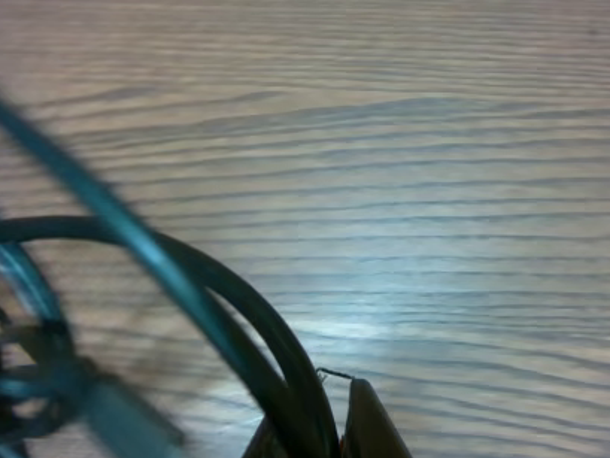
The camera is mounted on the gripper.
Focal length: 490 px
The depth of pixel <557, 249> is 22.1 cm.
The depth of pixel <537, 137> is 23.8 cm.
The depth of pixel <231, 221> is 24.3 cm.
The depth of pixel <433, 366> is 21.3 cm.
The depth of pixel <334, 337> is 22.2 cm.
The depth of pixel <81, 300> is 24.0 cm.
